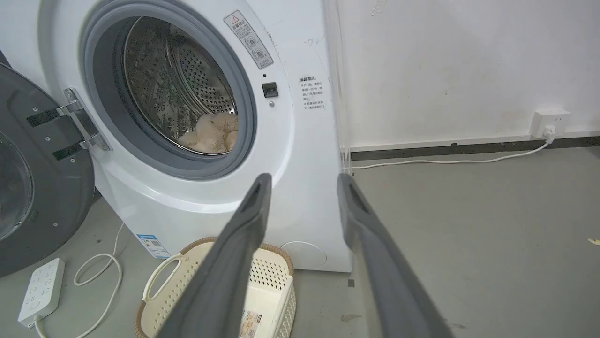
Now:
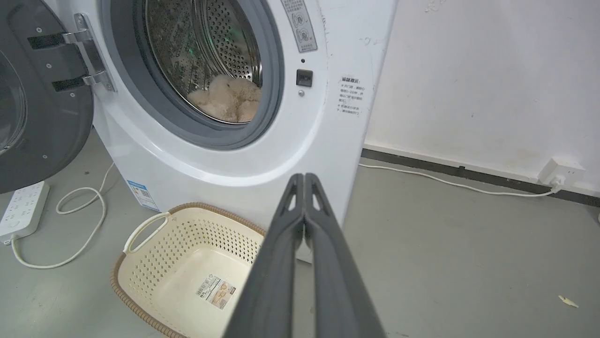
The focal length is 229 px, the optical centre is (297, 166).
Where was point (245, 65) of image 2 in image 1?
[226, 104]
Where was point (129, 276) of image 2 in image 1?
[153, 325]
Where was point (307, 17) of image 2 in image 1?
[257, 38]
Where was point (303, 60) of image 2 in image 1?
[264, 75]
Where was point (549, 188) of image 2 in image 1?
[544, 140]
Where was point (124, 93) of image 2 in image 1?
[119, 149]
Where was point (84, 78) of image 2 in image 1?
[81, 143]
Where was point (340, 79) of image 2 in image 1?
[299, 80]
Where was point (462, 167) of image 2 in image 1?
[454, 144]
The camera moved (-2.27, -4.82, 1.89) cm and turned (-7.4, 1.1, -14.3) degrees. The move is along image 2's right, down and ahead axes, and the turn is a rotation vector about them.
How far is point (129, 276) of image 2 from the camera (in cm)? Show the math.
In image 1: (153, 325)
Lens distortion: too large to triangulate
Estimated depth ≈ 46.1 cm
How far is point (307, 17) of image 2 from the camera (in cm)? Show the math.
In image 1: (257, 38)
Lens distortion: small
Without the rotation = (257, 38) rotated by (7.4, -1.1, 14.3) degrees = (289, -12)
Disparity in y = -12 - 17 = -29 px
Pixels from centre = -12 - 166 = -178 px
Depth = (focal length * move down - pixels from centre * move ahead) / disparity = (229 * (-4.82) - (-178) * 1.89) / (-29) = (-1103.78 - (-336.42)) / (-29) = -767.36 / (-29) = 26.5 cm
